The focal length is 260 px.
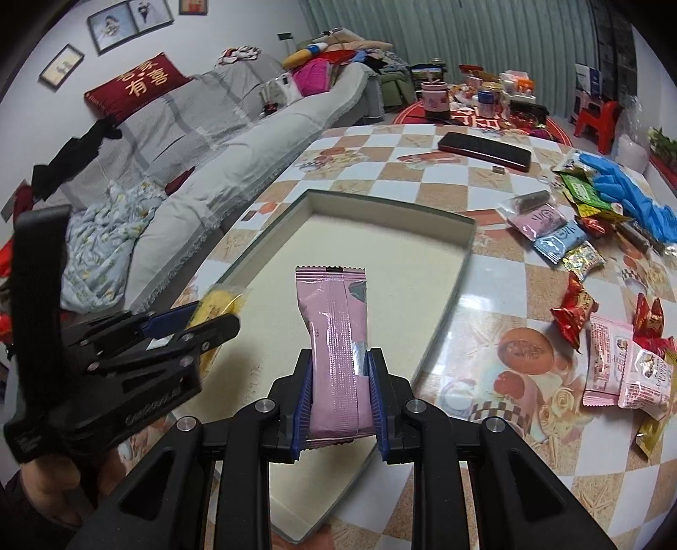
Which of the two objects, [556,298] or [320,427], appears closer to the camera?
[320,427]

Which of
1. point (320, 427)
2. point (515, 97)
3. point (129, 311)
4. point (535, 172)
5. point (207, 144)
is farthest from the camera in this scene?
point (207, 144)

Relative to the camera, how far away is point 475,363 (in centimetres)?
17.2

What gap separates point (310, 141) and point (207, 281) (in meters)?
1.23

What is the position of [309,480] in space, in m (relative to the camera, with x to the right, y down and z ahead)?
(-0.022, 0.133, 0.146)

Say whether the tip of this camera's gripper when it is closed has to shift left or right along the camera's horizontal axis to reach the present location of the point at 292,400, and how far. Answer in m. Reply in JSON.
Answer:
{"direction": "left", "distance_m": 0.017}

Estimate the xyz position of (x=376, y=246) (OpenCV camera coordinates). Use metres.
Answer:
(0.036, -0.044, 0.266)

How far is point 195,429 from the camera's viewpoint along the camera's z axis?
62mm

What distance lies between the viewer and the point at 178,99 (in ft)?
3.39

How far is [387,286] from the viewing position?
0.768 feet

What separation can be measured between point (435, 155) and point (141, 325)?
0.44m

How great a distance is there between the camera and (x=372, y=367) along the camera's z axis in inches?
4.04

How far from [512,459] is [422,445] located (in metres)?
0.03

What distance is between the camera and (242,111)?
1.38 m

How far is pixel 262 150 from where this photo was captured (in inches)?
40.07

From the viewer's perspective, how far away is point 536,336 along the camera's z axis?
16.6cm

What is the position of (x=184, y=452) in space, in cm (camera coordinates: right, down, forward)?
(-4.4, 4.5, 5.2)

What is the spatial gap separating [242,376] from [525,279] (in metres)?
0.27

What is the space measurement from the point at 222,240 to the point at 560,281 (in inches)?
16.72

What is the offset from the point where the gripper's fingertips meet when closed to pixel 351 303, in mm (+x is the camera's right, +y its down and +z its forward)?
(4, -30, 0)

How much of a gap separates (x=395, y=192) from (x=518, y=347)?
239 mm

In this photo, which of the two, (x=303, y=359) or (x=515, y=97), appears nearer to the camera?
(x=303, y=359)

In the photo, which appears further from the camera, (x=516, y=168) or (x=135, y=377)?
(x=516, y=168)

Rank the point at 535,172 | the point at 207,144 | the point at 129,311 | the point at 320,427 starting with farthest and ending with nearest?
the point at 207,144 > the point at 535,172 > the point at 129,311 > the point at 320,427

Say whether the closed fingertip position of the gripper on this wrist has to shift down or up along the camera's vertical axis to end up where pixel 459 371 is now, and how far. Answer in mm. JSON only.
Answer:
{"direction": "down", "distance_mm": 24}

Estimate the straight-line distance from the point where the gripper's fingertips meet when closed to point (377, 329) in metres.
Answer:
0.09

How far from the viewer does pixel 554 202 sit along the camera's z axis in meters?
0.24
